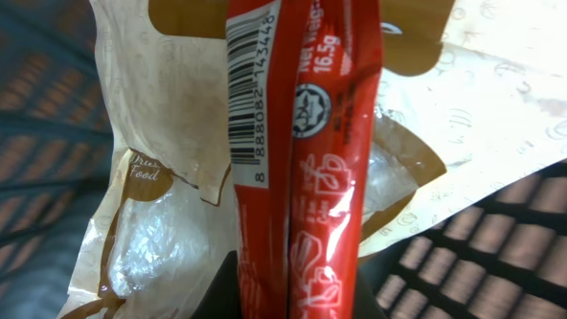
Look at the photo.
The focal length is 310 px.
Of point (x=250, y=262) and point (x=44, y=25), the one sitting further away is point (x=44, y=25).
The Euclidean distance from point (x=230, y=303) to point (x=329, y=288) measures 2.2 centimetres.
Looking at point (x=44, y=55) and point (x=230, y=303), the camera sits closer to point (x=230, y=303).
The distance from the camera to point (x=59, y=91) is 24.8 centimetres.
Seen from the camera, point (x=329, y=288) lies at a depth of 5.3 centimetres.
